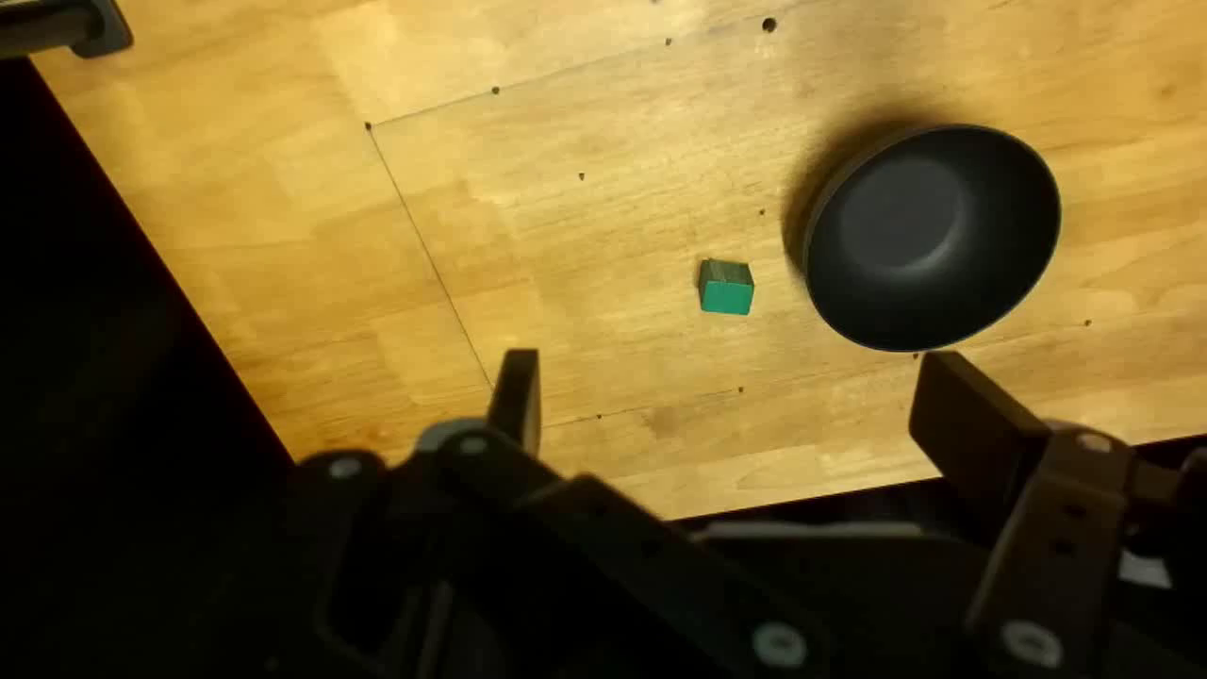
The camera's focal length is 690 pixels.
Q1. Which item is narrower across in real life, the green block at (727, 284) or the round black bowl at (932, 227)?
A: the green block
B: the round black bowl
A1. A: the green block

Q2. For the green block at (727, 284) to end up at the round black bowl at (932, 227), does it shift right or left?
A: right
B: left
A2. A: right

